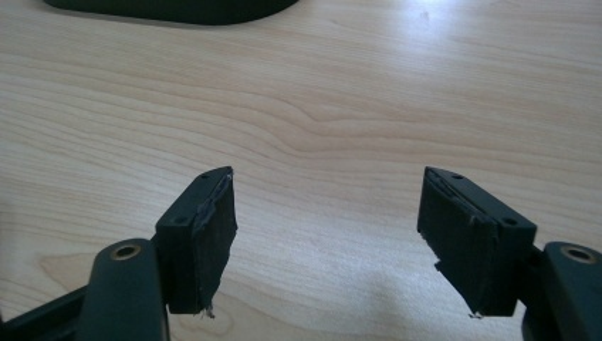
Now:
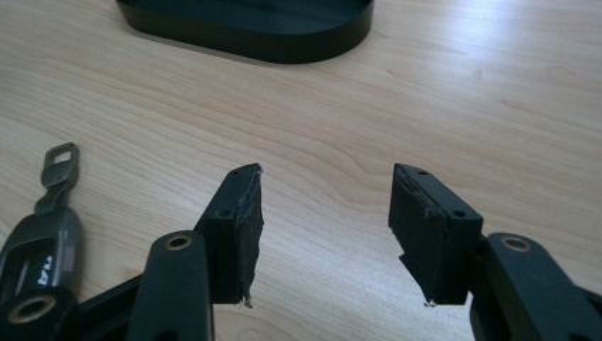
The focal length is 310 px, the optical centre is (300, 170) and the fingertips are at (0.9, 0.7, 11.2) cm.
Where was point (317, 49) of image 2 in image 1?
[257, 5]
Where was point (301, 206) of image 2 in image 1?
[245, 162]
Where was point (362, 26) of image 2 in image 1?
out of view
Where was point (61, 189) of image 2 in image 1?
out of view
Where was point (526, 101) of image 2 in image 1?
[474, 35]
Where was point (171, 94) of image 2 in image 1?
[94, 67]
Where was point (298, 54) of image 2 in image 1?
[237, 13]
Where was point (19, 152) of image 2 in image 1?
out of view
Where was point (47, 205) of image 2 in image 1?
out of view
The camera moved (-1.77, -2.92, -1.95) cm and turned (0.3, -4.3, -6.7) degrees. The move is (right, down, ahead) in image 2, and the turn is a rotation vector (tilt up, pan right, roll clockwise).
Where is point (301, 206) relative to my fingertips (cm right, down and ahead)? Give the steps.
In image 1: (245, 162)
Lens distortion: small
Corrected for the turn = (245, 162) rotated by (-0.3, 4.3, 6.7) degrees = (270, 159)
Parallax in y = 159 - 206 = -47 px
Pixels from centre = 159 - 170 = -11 px
Depth = (focal length * move down - pixels from centre * move ahead) / parallax = (310 * (-2.92) - (-11) * (-1.95)) / (-47) = (-905.2 - 21.45) / (-47) = -926.65 / (-47) = 19.7 cm
Right of the camera = (x - centre x) * depth / focal length = (301 - 300) * 19.7 / 310 = 0.1 cm
Down from the camera = (y - centre y) * depth / focal length = (206 - 170) * 19.7 / 310 = 2.3 cm
Offset = (right, down, depth) - fingertips = (0.1, 2.3, 19.7) - (0.9, 0.7, 11.2) = (-0.8, 1.6, 8.5) cm
Between the fingers? no
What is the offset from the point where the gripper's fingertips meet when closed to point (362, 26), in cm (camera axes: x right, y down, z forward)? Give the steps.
In image 1: out of view, so can't triangulate
Estimated depth: about 28.0 cm
Right of the camera = (x - centre x) * depth / focal length = (362 - 300) * 28.0 / 310 = 5.6 cm
Down from the camera = (y - centre y) * depth / focal length = (26 - 170) * 28.0 / 310 = -13.0 cm
Offset = (right, down, depth) - fingertips = (5.6, -13.0, 28.0) - (0.9, 0.7, 11.2) = (4.7, -13.7, 16.8) cm
Between the fingers? no
